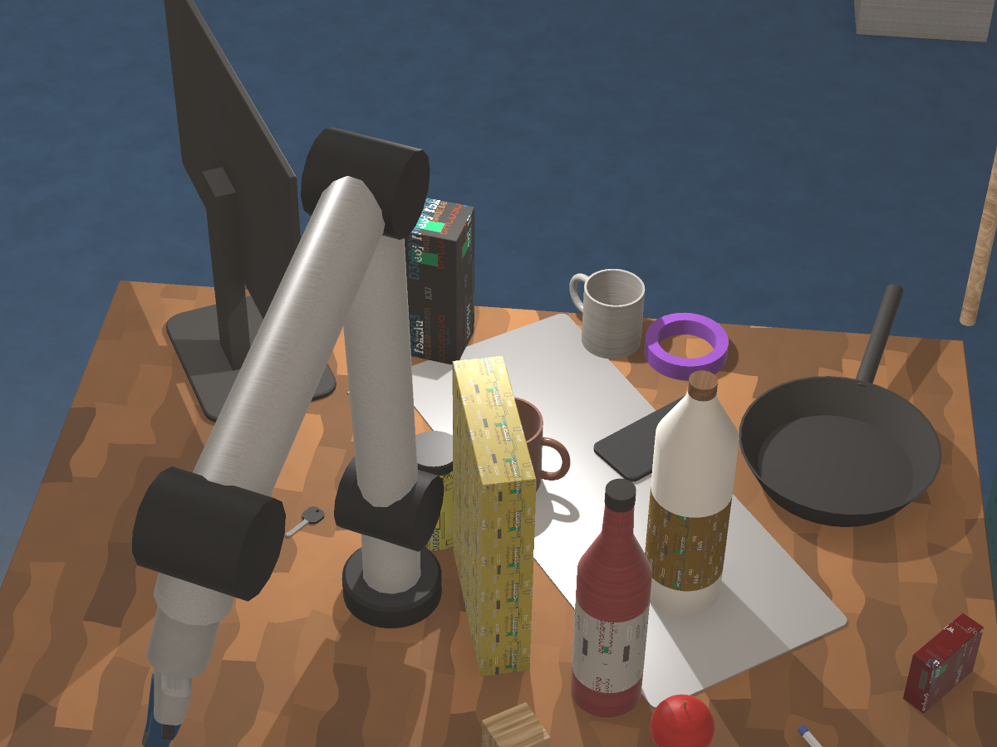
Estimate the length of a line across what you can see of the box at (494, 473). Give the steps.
Real span: about 34.4 cm
Edge pixels: (494, 357), (494, 674)
Apparent span = 674 - 357 = 317 px
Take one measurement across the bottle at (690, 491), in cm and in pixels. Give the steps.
Real span: about 8.5 cm
Edge pixels: (651, 487), (731, 497)
Apparent span = sqrt((731 - 651)^2 + (497 - 487)^2) = 81 px
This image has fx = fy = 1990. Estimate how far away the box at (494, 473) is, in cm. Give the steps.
Depth = focal length * real span / apparent span = 1990 * 34.4 / 317 = 215.9 cm
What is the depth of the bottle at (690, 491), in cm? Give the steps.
Depth = focal length * real span / apparent span = 1990 * 8.5 / 81 = 208.8 cm
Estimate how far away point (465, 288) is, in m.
2.483
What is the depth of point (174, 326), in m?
2.563
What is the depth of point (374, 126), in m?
4.029
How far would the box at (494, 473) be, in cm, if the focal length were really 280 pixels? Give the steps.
Depth = focal length * real span / apparent span = 280 * 34.4 / 317 = 30.4 cm
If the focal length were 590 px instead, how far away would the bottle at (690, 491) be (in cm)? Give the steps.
Depth = focal length * real span / apparent span = 590 * 8.5 / 81 = 61.9 cm
